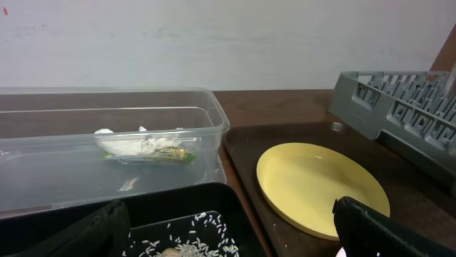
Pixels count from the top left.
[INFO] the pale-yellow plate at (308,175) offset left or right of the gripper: right: 12.5 centimetres
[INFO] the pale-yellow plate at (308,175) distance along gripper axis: 22.8 centimetres
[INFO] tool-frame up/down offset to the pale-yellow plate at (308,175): down: 15.6 centimetres
